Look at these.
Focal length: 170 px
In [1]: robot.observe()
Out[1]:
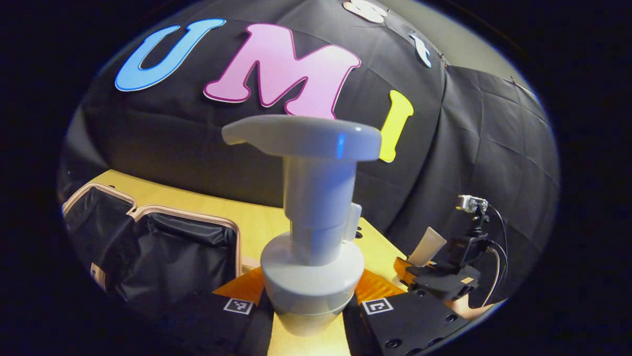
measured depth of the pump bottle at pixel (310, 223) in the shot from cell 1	5.6 centimeters
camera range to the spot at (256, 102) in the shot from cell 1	35.8 centimeters
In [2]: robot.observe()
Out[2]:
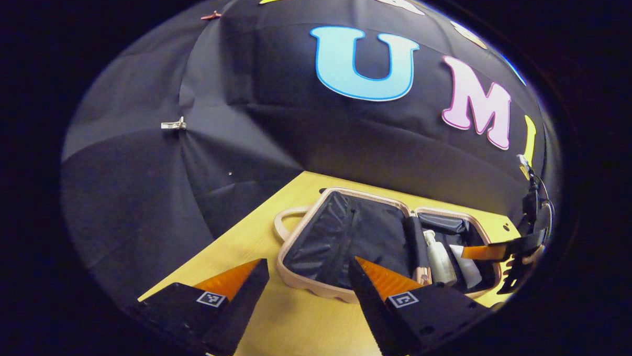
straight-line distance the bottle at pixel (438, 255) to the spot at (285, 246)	31.0 centimeters
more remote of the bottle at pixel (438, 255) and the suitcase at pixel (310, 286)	the bottle
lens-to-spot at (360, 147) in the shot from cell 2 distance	52.8 centimeters
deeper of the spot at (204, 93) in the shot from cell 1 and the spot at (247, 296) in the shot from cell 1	the spot at (204, 93) in the shot from cell 1
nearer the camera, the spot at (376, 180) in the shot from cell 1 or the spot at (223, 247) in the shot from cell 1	the spot at (223, 247) in the shot from cell 1
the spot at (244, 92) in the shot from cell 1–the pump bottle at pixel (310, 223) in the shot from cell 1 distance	40.6 centimeters
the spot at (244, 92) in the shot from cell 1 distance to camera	32.9 centimeters
